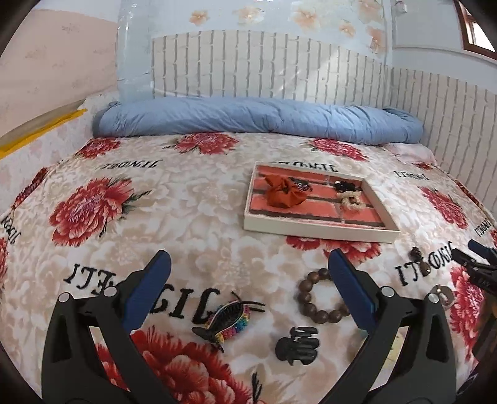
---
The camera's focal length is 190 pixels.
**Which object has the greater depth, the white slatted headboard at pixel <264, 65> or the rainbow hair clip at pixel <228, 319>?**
white slatted headboard

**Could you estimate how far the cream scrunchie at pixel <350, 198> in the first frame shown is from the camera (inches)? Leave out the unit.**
17.0

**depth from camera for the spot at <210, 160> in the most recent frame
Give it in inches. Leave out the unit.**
23.4

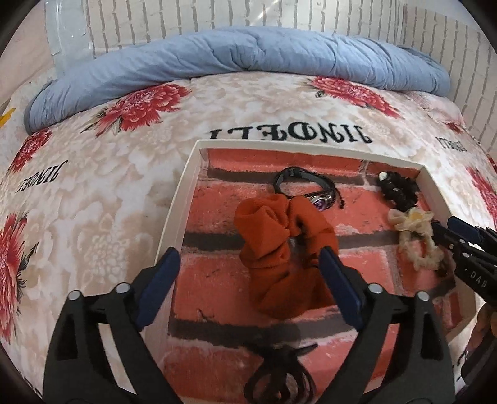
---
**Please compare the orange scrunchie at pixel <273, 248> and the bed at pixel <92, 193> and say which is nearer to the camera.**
orange scrunchie

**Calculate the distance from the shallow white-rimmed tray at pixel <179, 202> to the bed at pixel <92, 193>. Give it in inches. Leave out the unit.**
6.2

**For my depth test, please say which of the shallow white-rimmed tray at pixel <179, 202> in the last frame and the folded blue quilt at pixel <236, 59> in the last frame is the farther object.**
folded blue quilt

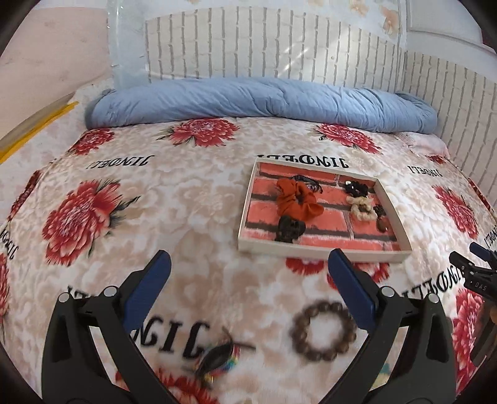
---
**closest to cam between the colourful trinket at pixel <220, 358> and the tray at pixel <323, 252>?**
colourful trinket

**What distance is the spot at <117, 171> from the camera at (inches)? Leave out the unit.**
18.0

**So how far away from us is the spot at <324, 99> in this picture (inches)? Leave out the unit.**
29.9

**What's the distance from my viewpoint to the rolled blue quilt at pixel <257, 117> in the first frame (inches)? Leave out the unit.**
33.2

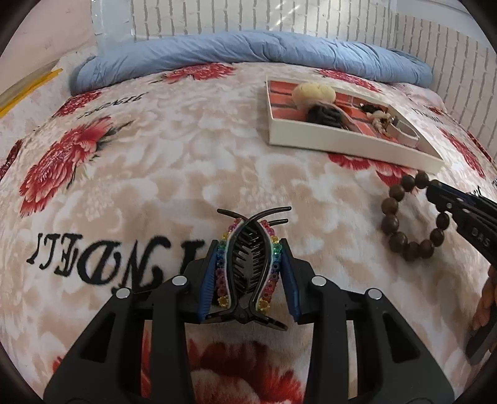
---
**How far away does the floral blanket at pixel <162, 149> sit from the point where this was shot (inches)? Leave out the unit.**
8.8

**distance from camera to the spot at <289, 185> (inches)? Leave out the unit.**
7.5

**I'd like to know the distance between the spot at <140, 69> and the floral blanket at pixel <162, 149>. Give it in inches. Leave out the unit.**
26.4

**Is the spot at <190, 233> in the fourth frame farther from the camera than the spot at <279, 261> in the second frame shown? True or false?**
true

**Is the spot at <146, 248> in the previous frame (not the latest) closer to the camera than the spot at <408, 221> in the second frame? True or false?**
false

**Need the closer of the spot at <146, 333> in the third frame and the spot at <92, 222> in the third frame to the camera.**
spot at <146, 333> in the third frame

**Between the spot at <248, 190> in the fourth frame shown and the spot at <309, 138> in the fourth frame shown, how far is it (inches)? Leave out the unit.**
4.2

